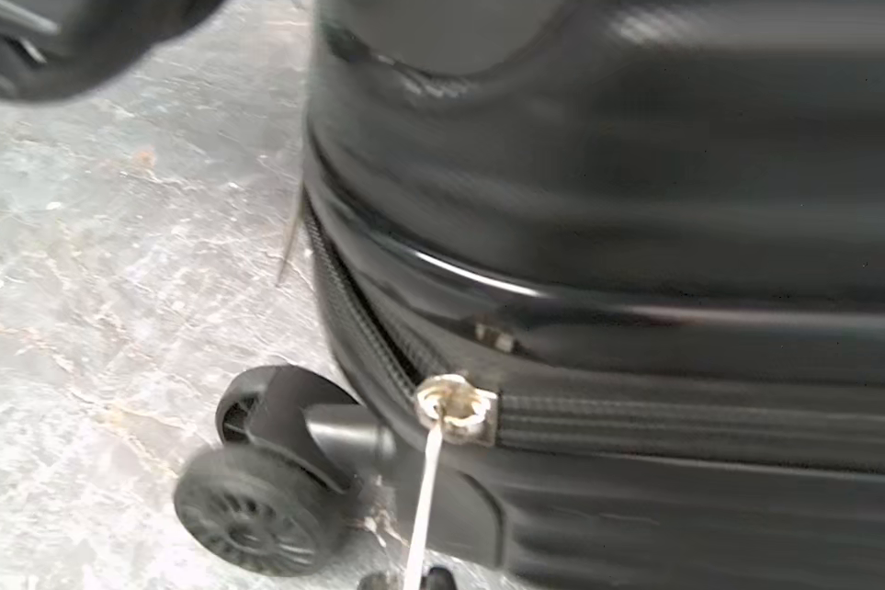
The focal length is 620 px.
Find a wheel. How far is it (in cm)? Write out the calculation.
Pixel: (253, 506)
Opposite edges: (183, 473), (335, 549)
Apparent span = √((335 - 183)² + (549 - 473)²) = 170 px
Physical span ≈ 5.2 cm
Depth = focal length × physical span / apparent span = 620 × 5.2 / 170 = 19.0 cm
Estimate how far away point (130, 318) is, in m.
0.304
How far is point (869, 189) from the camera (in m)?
0.072
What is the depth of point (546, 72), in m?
0.072
